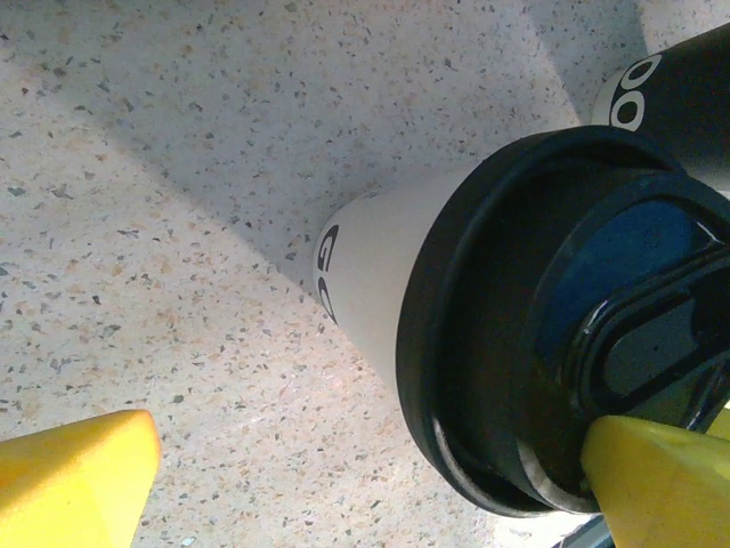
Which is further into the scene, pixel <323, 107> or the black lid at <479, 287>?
Pixel <323, 107>
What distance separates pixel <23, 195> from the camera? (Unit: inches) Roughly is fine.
6in
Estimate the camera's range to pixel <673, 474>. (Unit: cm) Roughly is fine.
7cm
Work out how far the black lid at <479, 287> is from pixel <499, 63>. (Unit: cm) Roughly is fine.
17cm
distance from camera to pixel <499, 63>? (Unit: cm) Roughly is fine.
21cm
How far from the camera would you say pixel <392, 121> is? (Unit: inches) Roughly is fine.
8in
